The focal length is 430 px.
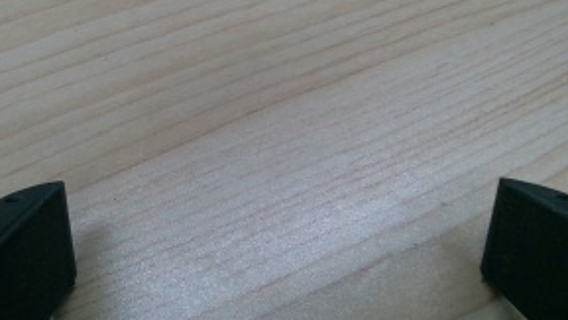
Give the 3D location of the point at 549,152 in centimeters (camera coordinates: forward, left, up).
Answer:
(15.2, -8.7, 0.2)

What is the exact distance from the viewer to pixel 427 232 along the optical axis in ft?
0.438

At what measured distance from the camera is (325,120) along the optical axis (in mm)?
148

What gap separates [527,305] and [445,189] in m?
0.051

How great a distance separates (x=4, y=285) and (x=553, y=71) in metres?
0.185

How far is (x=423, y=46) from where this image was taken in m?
0.169

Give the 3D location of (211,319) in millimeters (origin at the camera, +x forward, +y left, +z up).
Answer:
(114, 20, -44)

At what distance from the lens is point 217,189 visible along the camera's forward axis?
0.433 ft

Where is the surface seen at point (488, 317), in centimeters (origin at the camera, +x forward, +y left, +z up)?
(12.4, -5.6, -4.4)

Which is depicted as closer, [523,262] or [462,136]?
[523,262]

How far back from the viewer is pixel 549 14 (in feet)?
0.599

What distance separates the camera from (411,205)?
137mm

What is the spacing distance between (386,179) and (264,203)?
0.131 feet

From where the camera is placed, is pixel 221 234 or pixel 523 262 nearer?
pixel 523 262

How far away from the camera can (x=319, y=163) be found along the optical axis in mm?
140

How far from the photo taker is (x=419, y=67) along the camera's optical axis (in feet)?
0.537

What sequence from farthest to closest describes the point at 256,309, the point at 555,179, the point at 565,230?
1. the point at 555,179
2. the point at 256,309
3. the point at 565,230

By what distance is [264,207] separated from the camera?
131mm

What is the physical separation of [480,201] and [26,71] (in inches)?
6.34

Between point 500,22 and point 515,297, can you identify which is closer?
point 515,297

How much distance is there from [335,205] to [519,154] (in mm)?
66

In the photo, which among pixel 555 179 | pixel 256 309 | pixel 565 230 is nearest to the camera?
pixel 565 230

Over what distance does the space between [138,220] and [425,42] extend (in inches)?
4.88
